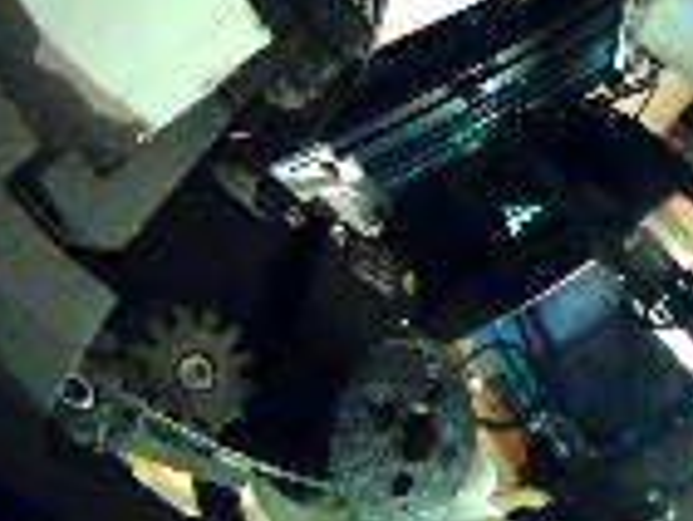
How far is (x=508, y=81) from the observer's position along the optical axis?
0.322m

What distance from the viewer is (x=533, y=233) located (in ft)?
1.485

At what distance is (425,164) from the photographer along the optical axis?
0.411 metres

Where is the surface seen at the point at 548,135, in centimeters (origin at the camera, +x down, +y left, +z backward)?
(-12.9, -25.0, -43.5)

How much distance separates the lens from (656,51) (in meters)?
0.299

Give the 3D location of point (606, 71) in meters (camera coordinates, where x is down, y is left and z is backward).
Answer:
(-0.187, -0.328, -0.376)

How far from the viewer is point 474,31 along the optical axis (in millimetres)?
285

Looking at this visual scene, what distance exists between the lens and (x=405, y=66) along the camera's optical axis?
12.06 inches

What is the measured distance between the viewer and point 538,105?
383mm

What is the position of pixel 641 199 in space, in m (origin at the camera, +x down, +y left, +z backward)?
(-0.018, -0.309, -0.369)

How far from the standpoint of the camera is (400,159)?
385 millimetres

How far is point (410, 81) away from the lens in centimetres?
30.3
